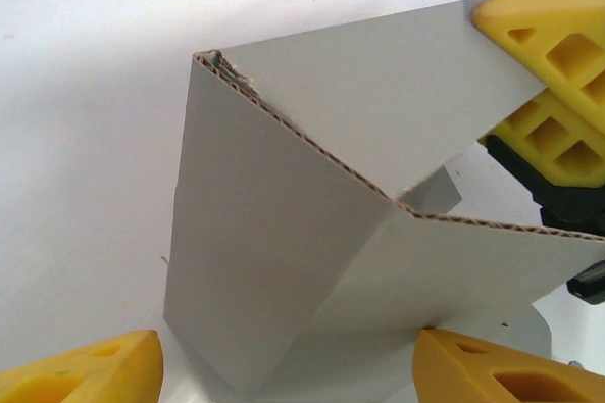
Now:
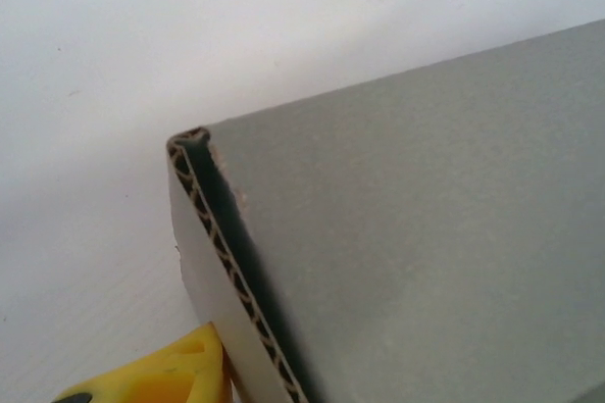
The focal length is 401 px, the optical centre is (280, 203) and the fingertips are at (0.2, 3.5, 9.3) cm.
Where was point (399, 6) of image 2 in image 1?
[299, 6]
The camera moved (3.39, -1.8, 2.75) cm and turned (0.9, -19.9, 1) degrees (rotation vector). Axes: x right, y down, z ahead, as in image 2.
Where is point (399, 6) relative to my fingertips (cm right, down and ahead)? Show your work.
Match in image 1: (299, 6)
Lens distortion: small
With the camera's turn undone = (299, 6) rotated by (-0.9, 19.9, -1) degrees = (442, -3)
Parallax in x = 442 − 399 = 43 px
Pixels from centre = 442 − 280 = 162 px
Depth = (focal length × move right − pixels from centre × move ahead) / parallax = (401 × 3.39 − 162 × 2.75) / 43 = (1359.39 − 445.5) / 43 = 913.89 / 43 = 21.3 cm
Right of the camera = (x − centre x) × depth / focal length = (399 − 280) × 21.3 / 401 = 6.3 cm
Down from the camera = (y − centre y) × depth / focal length = (6 − 203) × 21.3 / 401 = -10.5 cm
Offset = (right, down, depth) − fingertips = (6.3, -10.5, 21.3) − (0.2, 3.5, 9.3) = (6.1, -14.0, 12.0) cm
Would the fingertips close on that exact spot? no
